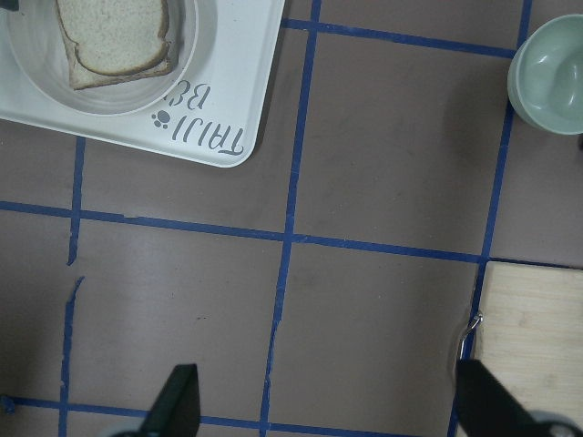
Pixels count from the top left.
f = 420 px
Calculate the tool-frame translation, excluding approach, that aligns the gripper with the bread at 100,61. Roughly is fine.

Left by 0.21 meters / up by 0.19 meters.

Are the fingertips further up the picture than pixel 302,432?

Yes.

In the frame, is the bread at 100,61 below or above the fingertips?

Above.

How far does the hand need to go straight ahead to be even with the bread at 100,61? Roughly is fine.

Roughly 0.30 meters.

